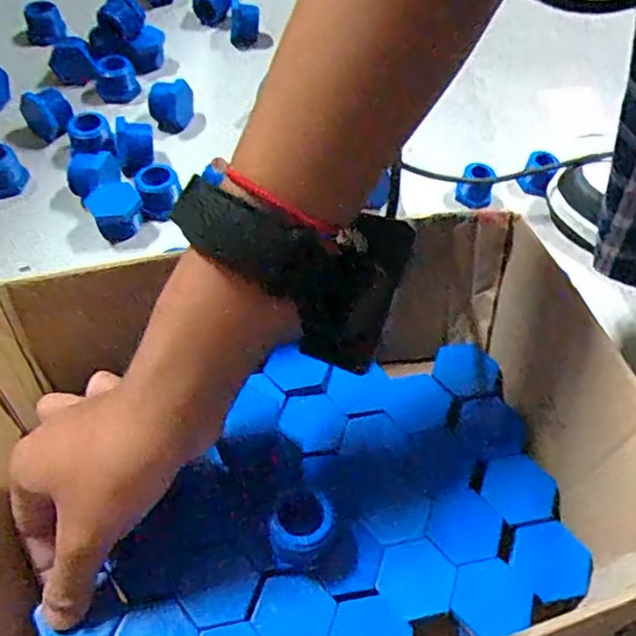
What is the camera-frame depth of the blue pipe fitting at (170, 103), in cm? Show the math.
Opposite edges: (177, 79), (177, 134)
Actual size across the view: about 4.6 cm
Apparent size = 134 - 79 = 55 px
Focal length: about 640 px
Distance from the camera = focal length * actual size / apparent size = 640 * 4.6 / 55 = 53.5 cm
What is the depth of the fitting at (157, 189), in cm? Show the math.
Opposite edges: (157, 163), (158, 221)
Actual size across the view: about 4.4 cm
Apparent size = sqrt((158 - 157)^2 + (221 - 163)^2) = 58 px
Distance from the camera = focal length * actual size / apparent size = 640 * 4.4 / 58 = 48.6 cm
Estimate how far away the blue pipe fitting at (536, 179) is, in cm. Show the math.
Opposite edges: (548, 152), (527, 194)
Actual size across the view: about 3.9 cm
Apparent size = sqrt((548 - 527)^2 + (194 - 152)^2) = 47 px
Distance from the camera = focal length * actual size / apparent size = 640 * 3.9 / 47 = 53.1 cm
